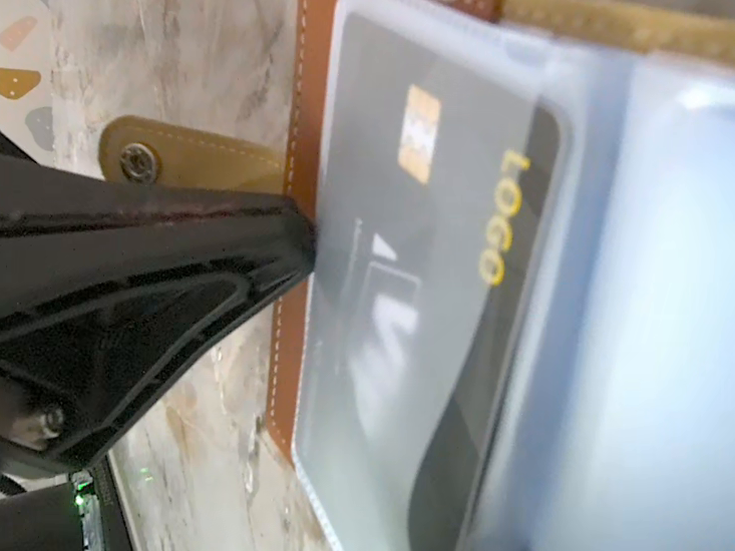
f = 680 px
Query: Find the depth of the surface at 583,212.
Result: roughly 7.0 cm
Query: Which is the more distant of the surface at 294,229 and the surface at 485,513?
Result: the surface at 294,229
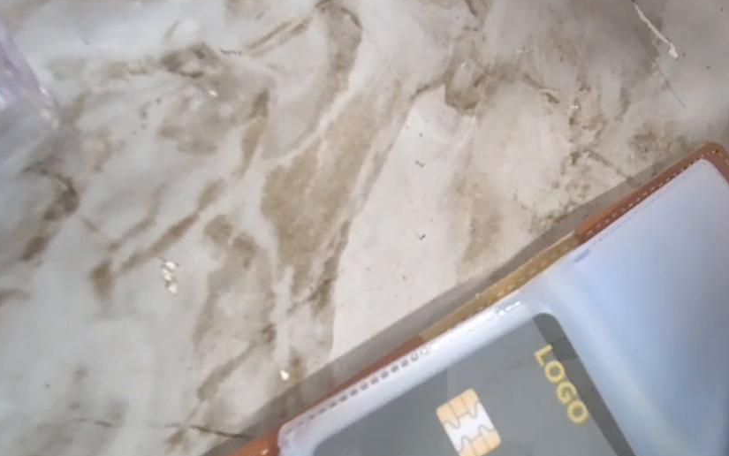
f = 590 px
Query: Find the depth of the surface at 303,365.
Result: roughly 11.3 cm
Query: Which is the more distant of the surface at 691,438 and the surface at 461,183?
Result: the surface at 461,183
